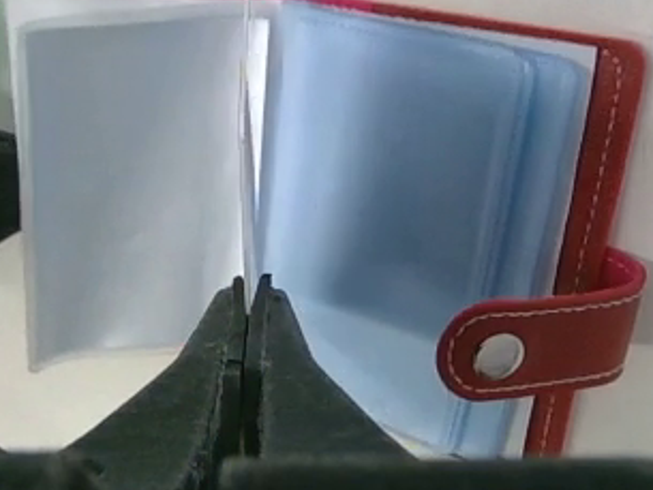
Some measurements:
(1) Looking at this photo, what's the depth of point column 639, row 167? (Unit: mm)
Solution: 166 millimetres
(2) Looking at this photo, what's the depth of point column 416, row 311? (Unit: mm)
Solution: 195 millimetres
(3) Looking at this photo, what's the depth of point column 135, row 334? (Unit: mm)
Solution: 213 millimetres
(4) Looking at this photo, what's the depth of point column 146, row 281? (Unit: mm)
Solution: 205 millimetres
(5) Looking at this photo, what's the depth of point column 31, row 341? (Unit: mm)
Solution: 213 millimetres
